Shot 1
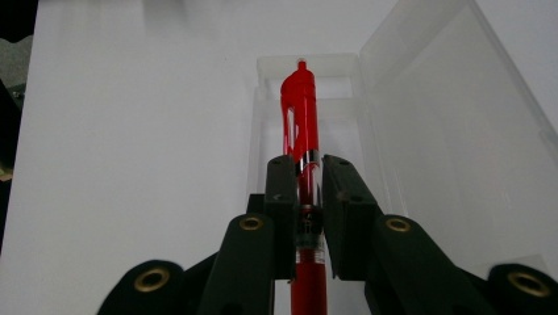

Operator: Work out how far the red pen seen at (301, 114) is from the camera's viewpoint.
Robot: 0.100 metres.
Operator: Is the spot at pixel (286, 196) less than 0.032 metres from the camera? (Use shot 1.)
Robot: No.
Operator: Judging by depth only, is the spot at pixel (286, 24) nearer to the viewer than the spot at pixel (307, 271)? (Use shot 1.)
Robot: No.
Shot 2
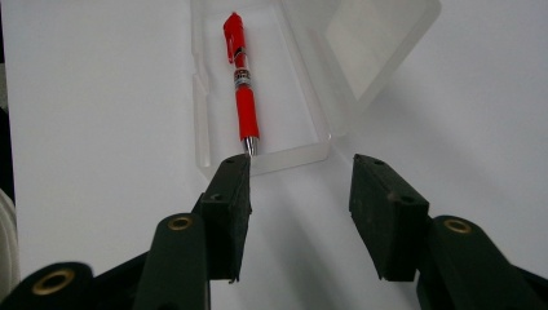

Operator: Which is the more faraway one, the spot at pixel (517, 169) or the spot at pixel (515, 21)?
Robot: The spot at pixel (515, 21).
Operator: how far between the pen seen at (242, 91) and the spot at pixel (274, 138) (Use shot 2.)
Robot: 0.037 metres.
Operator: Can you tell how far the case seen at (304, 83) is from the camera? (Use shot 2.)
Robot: 0.191 metres.
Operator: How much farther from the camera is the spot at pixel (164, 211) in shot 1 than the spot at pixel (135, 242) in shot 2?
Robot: 0.023 metres.
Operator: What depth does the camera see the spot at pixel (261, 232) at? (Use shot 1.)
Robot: 0.065 metres.
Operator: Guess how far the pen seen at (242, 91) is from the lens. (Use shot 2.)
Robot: 0.177 metres.
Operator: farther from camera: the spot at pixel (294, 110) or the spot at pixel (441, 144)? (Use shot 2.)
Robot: The spot at pixel (294, 110).
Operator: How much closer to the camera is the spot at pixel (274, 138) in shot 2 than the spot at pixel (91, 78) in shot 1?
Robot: 0.063 metres.
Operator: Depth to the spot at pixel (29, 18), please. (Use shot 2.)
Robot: 0.281 metres.
